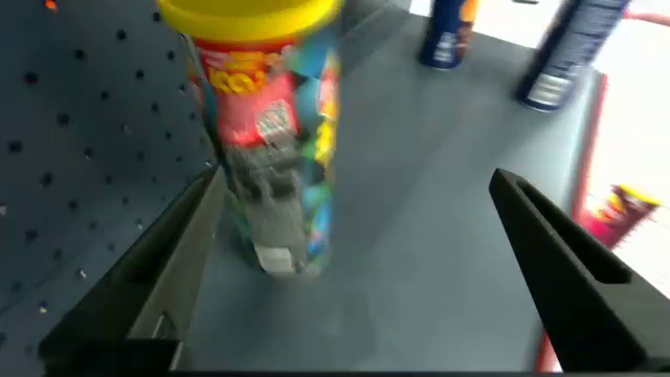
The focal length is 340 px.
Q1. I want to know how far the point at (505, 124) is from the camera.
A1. 39.0 cm

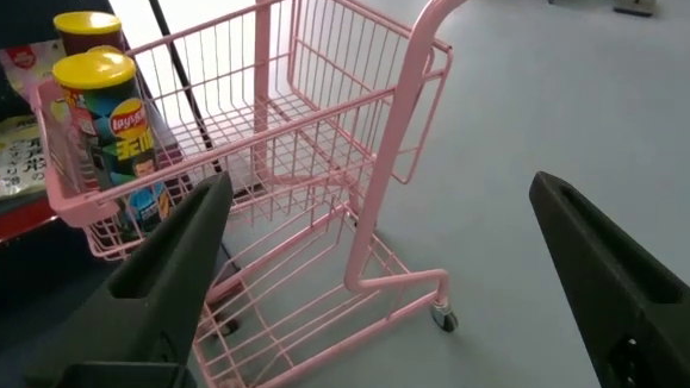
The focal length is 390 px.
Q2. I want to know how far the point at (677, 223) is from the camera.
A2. 129.5 cm

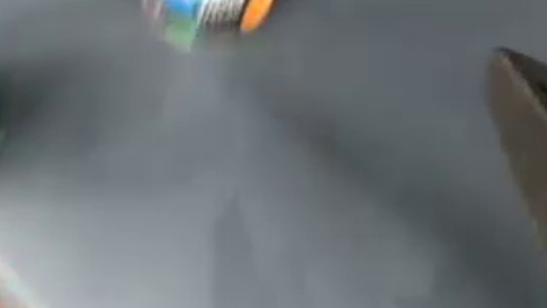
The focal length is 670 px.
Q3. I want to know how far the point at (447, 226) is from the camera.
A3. 28.8 cm

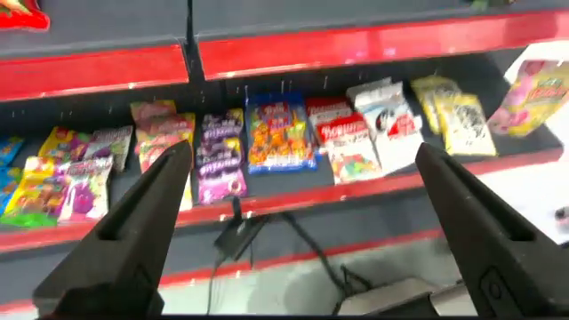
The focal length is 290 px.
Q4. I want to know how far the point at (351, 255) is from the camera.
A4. 107.1 cm

